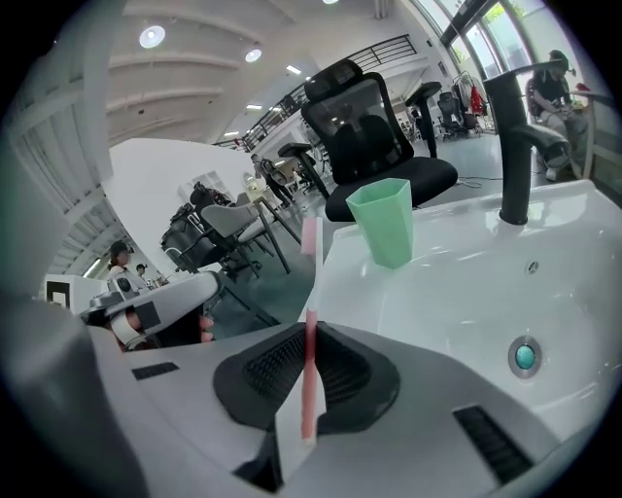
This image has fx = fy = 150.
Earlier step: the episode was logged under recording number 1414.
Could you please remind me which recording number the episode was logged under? Recording number 1414.
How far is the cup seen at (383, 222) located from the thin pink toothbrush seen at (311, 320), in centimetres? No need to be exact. 11 centimeters.
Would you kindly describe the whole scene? In the foreground, a grey and black gripper holds a pink and white toothbrush next to a white sink with a black faucet and a green cup. Behind it is a bright, open room with office chairs, several people, a white partition and a railed upper level. Large windows let in daylight on the right.
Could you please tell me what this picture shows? It shows a wide-angle view from a gripper holding a pink and white toothbrush beside a white sink with a green cup on it, in a large indoor workspace.
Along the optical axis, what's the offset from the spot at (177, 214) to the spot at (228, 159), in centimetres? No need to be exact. 168 centimeters.
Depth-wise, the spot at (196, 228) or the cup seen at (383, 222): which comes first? The cup seen at (383, 222).
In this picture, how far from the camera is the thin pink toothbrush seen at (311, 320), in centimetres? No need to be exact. 10 centimeters.
